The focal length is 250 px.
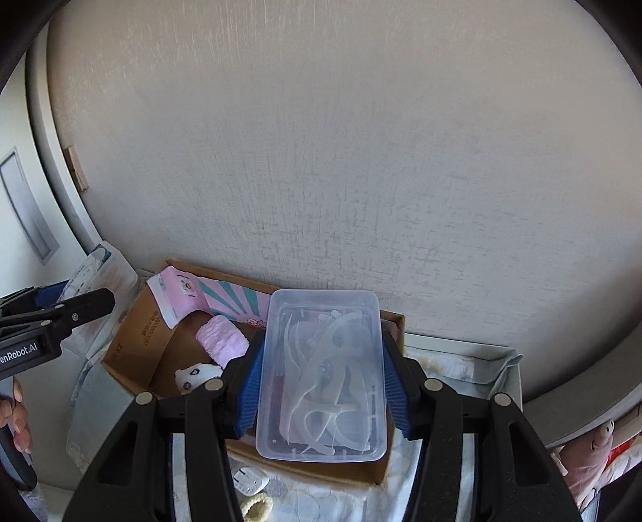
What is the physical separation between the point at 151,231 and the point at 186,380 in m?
0.206

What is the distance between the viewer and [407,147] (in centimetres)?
14.6

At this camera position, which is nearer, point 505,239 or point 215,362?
point 505,239

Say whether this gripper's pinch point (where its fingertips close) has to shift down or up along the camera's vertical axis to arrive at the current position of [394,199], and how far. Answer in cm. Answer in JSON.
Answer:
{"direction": "up", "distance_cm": 9.4}

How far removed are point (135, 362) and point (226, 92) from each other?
0.315 metres

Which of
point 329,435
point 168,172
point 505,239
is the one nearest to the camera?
point 329,435

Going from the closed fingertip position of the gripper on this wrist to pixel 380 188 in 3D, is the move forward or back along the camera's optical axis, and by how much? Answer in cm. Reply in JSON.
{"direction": "forward", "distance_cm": 4.5}

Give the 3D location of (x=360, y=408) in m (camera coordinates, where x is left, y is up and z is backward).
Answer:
(-0.018, -0.059, -0.096)

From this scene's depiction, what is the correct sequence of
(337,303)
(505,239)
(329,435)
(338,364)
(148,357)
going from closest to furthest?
(329,435) < (338,364) < (337,303) < (505,239) < (148,357)

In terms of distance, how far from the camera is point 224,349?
27.4 cm

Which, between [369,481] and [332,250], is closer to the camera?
[369,481]

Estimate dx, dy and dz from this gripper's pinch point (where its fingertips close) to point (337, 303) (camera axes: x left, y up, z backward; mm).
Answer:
(-8, 20, -6)

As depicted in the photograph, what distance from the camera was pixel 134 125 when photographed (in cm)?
17.0

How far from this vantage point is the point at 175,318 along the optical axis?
1.018ft

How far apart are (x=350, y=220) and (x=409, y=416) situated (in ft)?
0.538

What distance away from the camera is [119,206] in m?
0.265

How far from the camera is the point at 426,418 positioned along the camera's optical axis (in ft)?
0.209

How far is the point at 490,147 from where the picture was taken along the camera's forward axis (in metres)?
0.124

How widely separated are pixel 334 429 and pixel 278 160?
0.601ft

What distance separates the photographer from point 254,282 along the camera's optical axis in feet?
0.874

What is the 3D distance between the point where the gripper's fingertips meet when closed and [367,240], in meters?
0.114

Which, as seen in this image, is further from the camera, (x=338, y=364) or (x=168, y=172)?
(x=168, y=172)

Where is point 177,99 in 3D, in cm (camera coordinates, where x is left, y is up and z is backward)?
(12.5, 15.2, -14.8)

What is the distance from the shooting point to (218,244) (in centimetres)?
26.6

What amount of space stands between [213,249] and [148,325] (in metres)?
0.141

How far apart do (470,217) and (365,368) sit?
14.6 centimetres

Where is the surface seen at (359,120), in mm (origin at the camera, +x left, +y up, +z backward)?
(-26, 103, -142)
